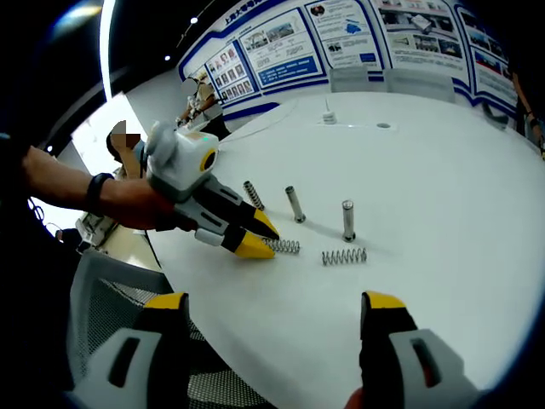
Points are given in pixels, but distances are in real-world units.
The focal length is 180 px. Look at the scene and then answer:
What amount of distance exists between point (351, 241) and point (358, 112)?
54.8cm

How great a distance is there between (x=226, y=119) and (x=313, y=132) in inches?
147.81

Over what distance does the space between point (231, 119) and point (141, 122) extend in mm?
2270

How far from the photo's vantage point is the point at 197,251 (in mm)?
287

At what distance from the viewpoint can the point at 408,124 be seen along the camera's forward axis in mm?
369

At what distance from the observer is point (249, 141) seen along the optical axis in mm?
619

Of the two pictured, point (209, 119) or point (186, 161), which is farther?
point (209, 119)

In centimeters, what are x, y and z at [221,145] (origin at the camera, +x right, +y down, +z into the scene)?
(-23.5, -28.7, 72.0)

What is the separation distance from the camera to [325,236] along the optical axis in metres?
0.225

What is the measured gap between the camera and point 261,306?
0.185 meters

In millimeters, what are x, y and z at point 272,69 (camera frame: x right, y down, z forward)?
(-57, -2085, 2036)

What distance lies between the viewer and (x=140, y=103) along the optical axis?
2.799 m

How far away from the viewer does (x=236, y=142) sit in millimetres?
667

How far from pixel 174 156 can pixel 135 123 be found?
4648mm

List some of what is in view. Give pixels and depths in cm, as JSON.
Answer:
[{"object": "pins", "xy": [347, 220], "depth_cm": 18.5}]

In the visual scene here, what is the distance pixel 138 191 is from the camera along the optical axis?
0.166m

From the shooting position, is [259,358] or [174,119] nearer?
[259,358]

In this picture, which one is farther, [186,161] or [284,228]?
[284,228]
